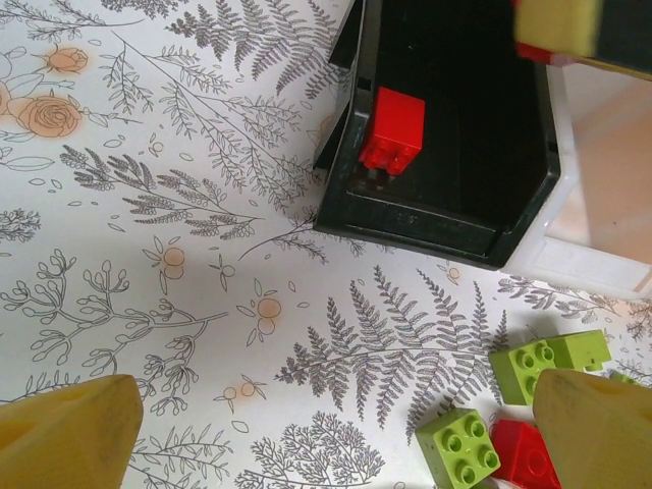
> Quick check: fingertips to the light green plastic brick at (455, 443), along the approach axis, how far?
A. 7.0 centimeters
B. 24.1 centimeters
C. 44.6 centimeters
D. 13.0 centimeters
A. 7.0 centimeters
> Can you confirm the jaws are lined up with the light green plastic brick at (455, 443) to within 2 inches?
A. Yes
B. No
B. No
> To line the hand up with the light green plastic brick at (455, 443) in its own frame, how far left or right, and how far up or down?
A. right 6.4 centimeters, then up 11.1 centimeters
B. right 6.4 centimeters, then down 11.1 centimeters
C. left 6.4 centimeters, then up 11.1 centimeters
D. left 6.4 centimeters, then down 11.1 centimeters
B. right 6.4 centimeters, then down 11.1 centimeters
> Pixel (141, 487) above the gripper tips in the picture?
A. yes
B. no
B. no
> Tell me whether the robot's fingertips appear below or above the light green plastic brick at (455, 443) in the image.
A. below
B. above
B. above
